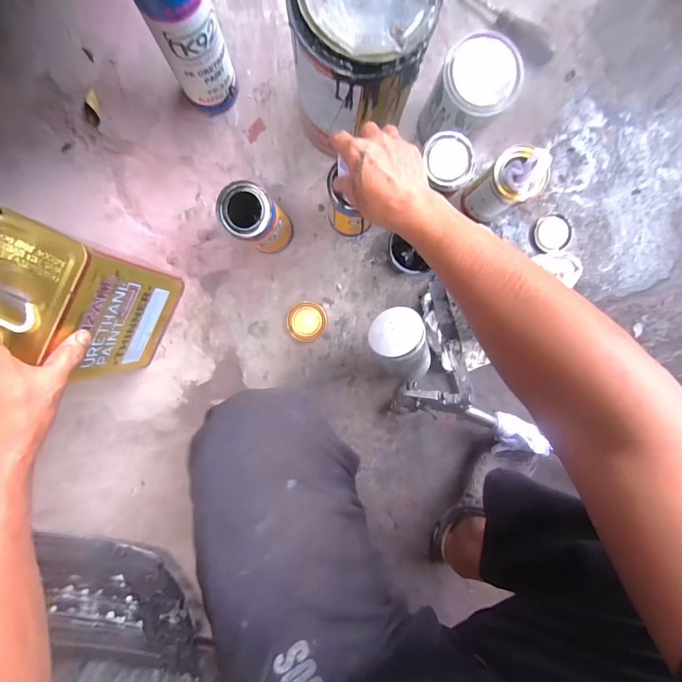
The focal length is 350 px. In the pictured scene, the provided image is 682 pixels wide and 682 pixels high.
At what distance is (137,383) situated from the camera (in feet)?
1.935

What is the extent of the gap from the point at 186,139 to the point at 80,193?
0.639 ft

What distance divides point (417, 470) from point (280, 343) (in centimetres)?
33.2

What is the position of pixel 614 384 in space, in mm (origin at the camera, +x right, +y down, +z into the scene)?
(162, 26, 210)

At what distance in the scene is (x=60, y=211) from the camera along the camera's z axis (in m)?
0.573

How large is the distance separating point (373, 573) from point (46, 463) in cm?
55.0

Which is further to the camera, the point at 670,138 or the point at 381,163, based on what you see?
the point at 670,138

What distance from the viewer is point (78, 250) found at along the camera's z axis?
0.347 m

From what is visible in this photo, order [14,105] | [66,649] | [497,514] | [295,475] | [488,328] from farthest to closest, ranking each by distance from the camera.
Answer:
[66,649] → [14,105] → [497,514] → [295,475] → [488,328]

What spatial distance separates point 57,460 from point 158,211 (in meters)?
0.441

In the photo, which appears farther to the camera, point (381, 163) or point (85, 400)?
point (85, 400)

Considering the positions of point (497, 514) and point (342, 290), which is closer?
point (497, 514)

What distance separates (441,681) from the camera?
337 millimetres

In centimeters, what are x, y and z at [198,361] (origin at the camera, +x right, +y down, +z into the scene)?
(-23.9, 3.4, 59.5)

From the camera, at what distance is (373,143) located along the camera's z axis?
0.363 metres

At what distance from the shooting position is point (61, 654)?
608 mm

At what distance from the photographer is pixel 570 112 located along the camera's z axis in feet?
1.947

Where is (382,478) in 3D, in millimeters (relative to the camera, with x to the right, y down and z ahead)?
(74, 245, 632)

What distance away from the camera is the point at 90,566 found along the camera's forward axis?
604 millimetres

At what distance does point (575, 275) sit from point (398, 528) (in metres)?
0.531

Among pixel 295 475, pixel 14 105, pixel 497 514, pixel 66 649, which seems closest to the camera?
pixel 295 475

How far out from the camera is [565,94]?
595mm

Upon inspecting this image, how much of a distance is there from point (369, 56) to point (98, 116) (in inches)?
17.84
